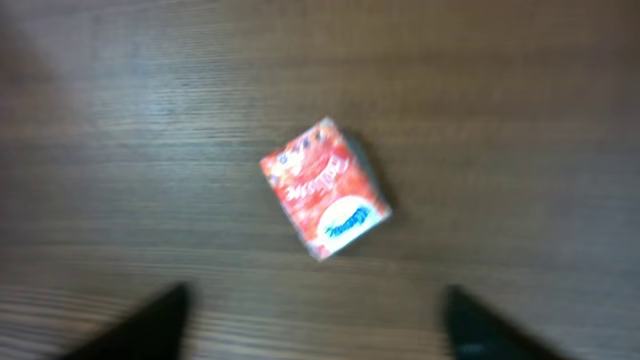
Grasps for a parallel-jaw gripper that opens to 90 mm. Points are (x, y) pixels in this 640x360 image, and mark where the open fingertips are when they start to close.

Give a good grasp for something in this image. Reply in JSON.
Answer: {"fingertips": [[281, 216], [375, 157]]}

